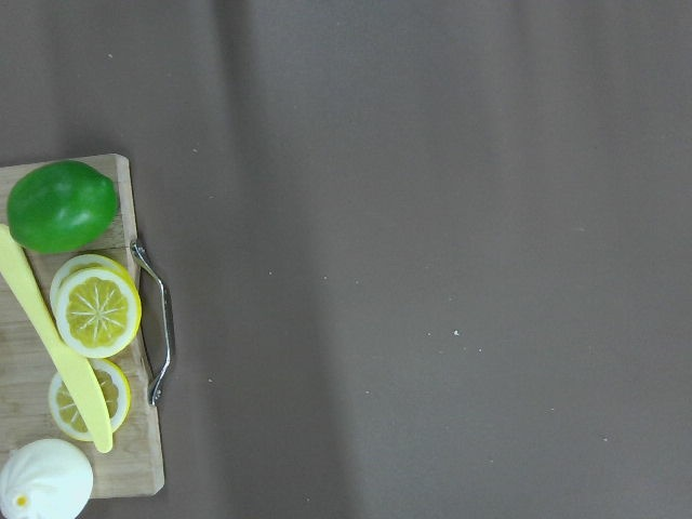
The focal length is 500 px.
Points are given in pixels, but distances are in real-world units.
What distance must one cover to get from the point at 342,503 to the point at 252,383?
0.106 metres

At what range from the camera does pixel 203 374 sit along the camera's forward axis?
0.358 metres

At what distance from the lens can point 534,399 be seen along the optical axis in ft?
1.118

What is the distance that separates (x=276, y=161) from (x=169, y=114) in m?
0.084

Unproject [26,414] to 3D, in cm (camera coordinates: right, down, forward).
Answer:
(-22.7, 11.1, 35.2)

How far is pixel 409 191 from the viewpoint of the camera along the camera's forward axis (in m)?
0.343

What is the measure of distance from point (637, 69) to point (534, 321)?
0.591ft

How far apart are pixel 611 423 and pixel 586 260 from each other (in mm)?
112

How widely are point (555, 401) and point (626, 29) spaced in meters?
0.253

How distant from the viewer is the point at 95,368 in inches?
13.43

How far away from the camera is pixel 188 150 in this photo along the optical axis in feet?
1.162

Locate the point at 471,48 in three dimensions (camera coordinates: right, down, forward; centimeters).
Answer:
(8.4, -14.2, 33.7)

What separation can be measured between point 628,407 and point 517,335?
0.088m

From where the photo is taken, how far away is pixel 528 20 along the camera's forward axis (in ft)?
1.096

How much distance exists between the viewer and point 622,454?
33.7 centimetres

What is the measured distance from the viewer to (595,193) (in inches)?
13.14

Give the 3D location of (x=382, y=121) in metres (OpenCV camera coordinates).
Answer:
(0.024, -0.094, 0.343)

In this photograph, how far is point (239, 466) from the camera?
35.8 cm
